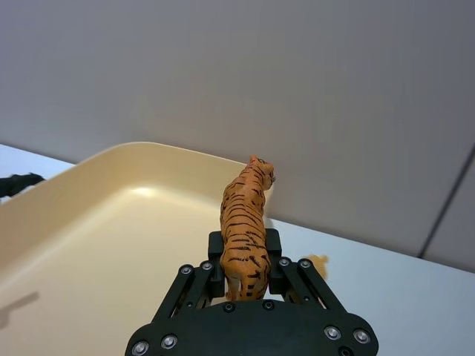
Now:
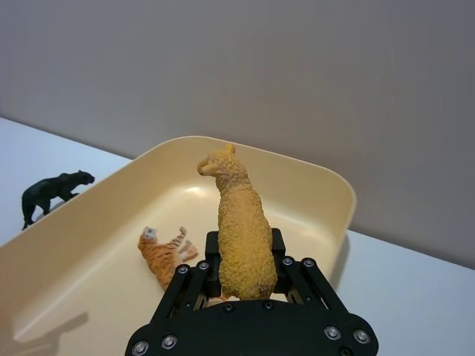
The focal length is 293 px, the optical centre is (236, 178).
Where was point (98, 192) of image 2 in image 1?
[53, 186]
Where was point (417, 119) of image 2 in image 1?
[311, 129]
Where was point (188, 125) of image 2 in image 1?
[138, 134]
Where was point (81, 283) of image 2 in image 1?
[32, 269]
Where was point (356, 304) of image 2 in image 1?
hidden
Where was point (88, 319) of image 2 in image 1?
[39, 297]
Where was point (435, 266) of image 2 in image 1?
[334, 245]
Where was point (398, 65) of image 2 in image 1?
[295, 89]
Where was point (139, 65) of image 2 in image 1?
[95, 81]
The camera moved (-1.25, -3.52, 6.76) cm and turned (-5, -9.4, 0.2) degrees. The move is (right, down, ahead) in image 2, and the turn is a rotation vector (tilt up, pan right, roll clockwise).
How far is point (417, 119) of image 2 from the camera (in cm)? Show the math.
Same point in image 1: (311, 129)
Lens distortion: small
With the camera's turn undone = (311, 129) rotated by (5, 9.4, -0.2) degrees = (367, 98)
Shift in x = 367 - 417 = -50 px
Pixels from centre = 367 - 236 = 131 px
Depth = (focal length * move right - pixels from centre * move ahead) / shift = (293 * (-1.25) - 131 * 6.76) / (-50) = (-366.25 - 885.56) / (-50) = -1251.81 / (-50) = 25.0 cm
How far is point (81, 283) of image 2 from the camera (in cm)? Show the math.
Same point in image 1: (32, 269)
Lens distortion: small
With the camera's turn undone = (32, 269) rotated by (5, 9.4, -0.2) degrees = (100, 235)
Shift in y = 235 - 283 = -48 px
Pixels from centre = 235 - 178 = 57 px
Depth = (focal length * move down - pixels from centre * move ahead) / shift = (293 * (-3.52) - 57 * 6.76) / (-48) = (-1031.36 - 385.32) / (-48) = -1416.68 / (-48) = 29.5 cm
